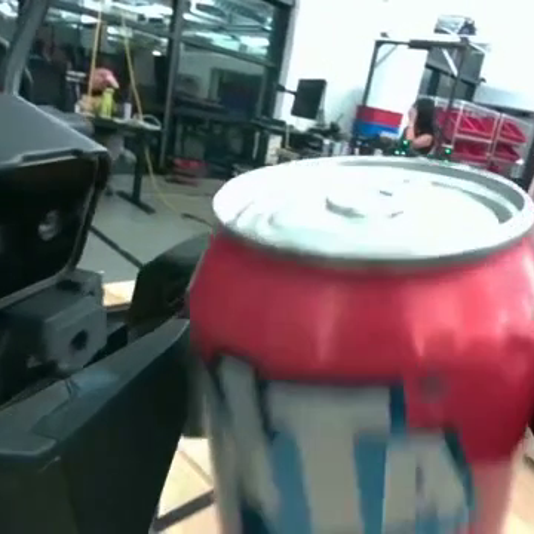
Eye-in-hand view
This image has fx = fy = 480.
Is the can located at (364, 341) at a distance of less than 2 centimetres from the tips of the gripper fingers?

No

